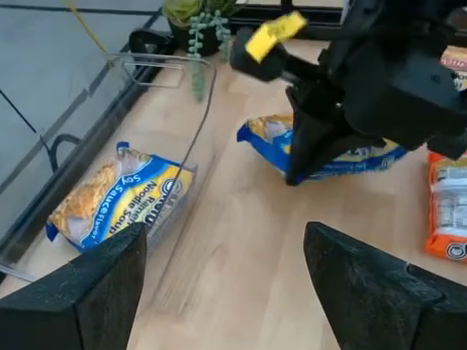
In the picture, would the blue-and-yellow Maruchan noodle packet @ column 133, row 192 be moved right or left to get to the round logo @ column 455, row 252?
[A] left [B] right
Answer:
B
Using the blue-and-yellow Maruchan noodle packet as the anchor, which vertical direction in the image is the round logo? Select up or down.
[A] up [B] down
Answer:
B
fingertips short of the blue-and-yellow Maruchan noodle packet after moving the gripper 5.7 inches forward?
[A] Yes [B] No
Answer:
A
